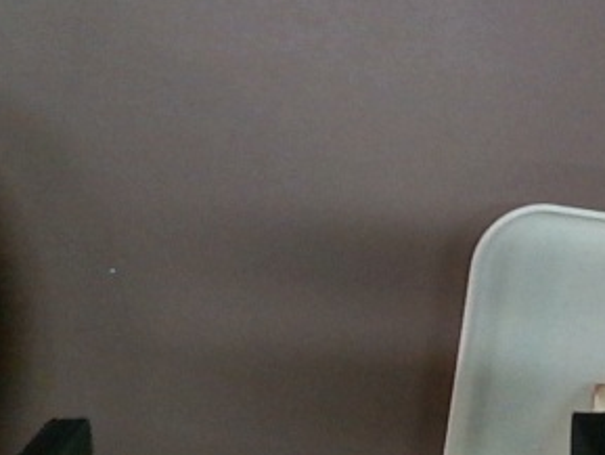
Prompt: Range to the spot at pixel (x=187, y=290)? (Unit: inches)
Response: 16.1 in.

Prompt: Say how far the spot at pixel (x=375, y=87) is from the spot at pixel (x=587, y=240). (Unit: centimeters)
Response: 12.3 cm.

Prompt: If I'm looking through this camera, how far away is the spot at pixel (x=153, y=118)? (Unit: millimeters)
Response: 401 mm.

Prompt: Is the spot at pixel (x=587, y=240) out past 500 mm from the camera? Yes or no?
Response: No.

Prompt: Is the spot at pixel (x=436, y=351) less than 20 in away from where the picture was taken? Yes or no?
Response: Yes.

